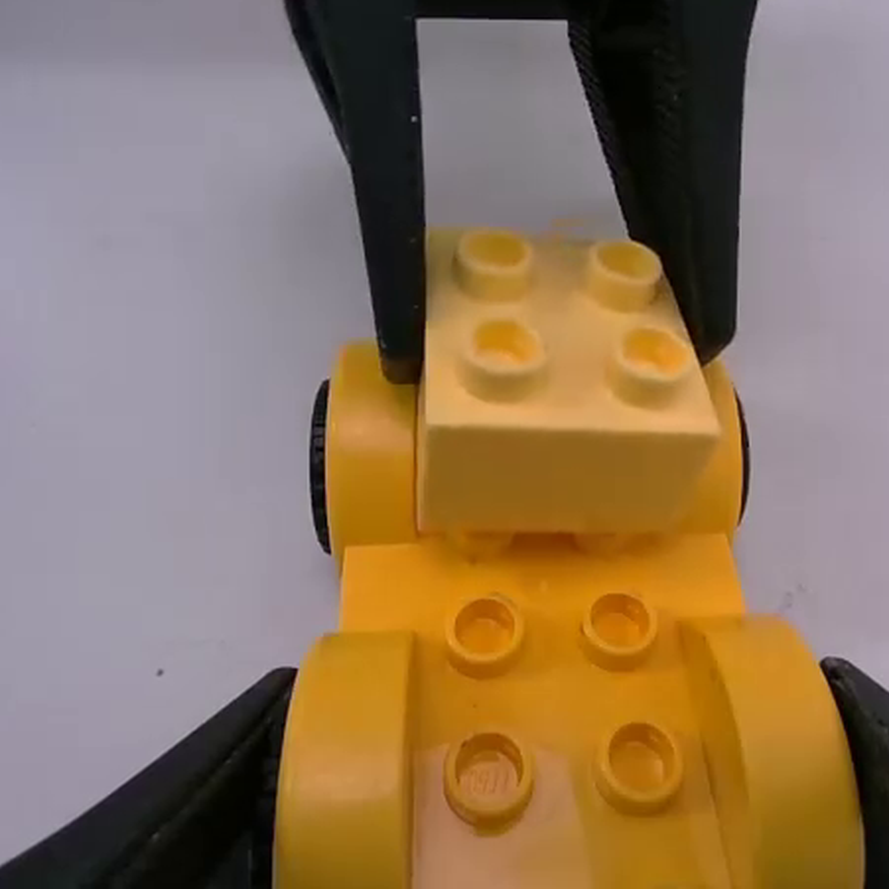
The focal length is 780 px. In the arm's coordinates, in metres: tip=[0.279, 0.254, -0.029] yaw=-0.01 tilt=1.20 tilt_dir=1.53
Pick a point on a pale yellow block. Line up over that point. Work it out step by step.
Pale yellow block: at (562, 407)
Spot straight below the gripper: (559, 708)
Error right in the picture ≈ -0.001 m
Error up in the picture ≈ 0.020 m
Picture right, in the arm's axes = (cos(yaw), sin(yaw)) = (cos(-0.01), sin(-0.01)) = (1.000, -0.010)
Picture up, in the arm's axes = (-sin(yaw), cos(yaw)) = (0.010, 1.000)
Move = error right · picture right + error up · picture up = -0.001 · (1.000, -0.010) + 0.020 · (0.010, 1.000) = (-0.001, 0.020) m
New position = tip + move = (0.279, 0.254) + (-0.001, 0.020) = (0.278, 0.274) m
Distance to move = √((-0.001)² + 0.020²) = 0.02002 m
Lined up before moving (within 0.02 m)? 0.02002 ≥ 0.02, so no
